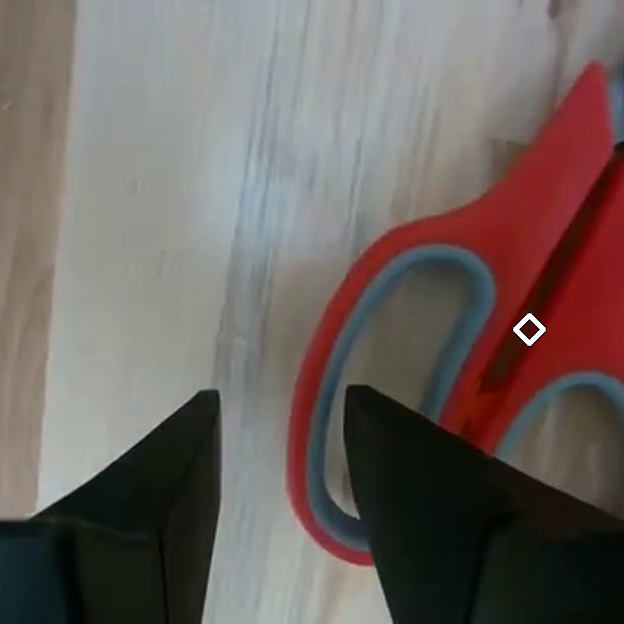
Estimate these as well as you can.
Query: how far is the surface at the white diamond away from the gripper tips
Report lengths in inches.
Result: About 1.9 inches.
